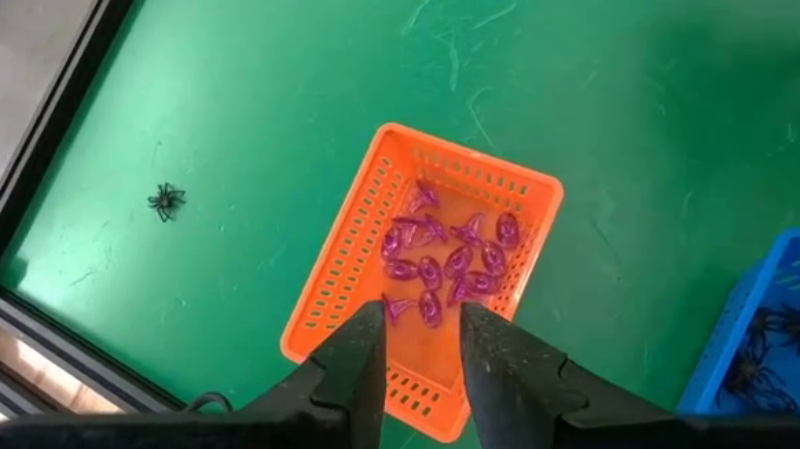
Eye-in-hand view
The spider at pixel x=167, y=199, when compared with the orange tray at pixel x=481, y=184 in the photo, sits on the left.
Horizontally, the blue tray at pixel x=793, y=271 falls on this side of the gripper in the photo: right
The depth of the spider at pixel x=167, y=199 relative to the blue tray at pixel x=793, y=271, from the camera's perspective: farther.
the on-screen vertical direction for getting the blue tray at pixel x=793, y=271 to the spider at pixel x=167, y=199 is up
